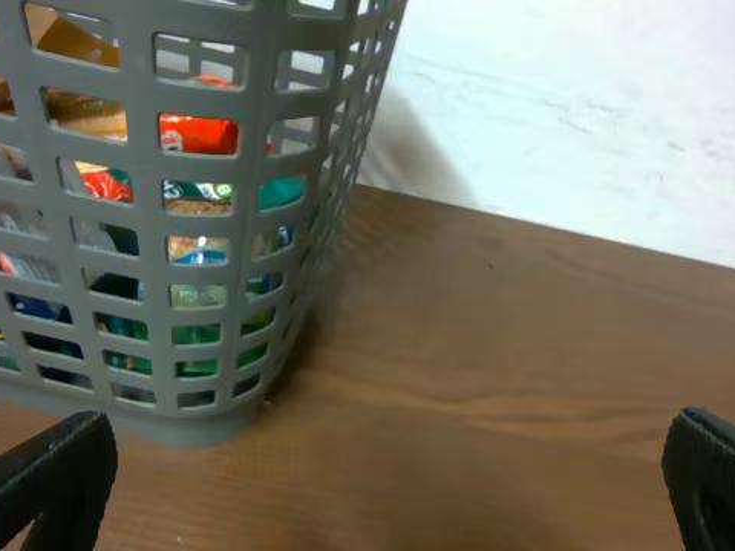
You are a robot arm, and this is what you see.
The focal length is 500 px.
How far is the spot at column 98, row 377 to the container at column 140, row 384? about 2.0 centimeters
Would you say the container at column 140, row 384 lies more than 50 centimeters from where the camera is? no
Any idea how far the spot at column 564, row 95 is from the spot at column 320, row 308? about 36.5 centimeters
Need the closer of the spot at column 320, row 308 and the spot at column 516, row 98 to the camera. the spot at column 320, row 308
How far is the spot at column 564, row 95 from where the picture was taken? about 53.6 centimeters
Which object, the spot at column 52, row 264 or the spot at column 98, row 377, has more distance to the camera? the spot at column 98, row 377
